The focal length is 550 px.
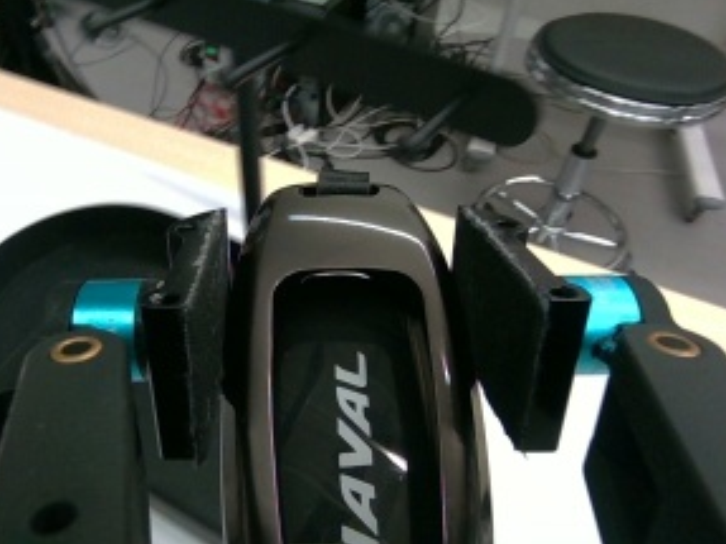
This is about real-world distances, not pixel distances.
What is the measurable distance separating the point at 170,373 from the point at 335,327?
0.031 m

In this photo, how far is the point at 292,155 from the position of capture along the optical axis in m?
1.536

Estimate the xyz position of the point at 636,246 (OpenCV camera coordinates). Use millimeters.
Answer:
(672, -62, 1453)

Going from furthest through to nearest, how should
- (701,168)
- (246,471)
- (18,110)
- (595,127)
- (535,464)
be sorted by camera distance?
(701,168) → (595,127) → (18,110) → (535,464) → (246,471)

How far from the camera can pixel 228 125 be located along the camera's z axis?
1.604m

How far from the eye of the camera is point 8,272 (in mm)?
329

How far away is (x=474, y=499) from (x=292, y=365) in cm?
3.6

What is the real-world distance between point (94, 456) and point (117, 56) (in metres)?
2.113

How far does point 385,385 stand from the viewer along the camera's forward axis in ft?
0.307

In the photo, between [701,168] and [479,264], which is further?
[701,168]

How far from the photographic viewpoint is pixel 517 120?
194mm

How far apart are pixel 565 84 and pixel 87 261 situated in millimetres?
814

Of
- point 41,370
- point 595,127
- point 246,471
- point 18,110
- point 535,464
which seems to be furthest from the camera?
point 595,127

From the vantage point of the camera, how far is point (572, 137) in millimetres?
1770

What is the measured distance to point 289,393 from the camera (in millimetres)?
90

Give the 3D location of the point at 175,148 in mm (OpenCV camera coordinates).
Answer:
(-167, -110, 475)

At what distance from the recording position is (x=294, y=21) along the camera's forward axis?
191 mm

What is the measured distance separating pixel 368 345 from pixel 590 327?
0.035 meters

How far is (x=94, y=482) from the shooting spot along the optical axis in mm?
49

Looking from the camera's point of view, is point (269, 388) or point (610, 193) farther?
point (610, 193)

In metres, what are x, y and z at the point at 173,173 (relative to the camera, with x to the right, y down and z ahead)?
(-0.154, -0.080, 0.432)

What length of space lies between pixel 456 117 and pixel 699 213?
1.572m

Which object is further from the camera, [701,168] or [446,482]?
[701,168]
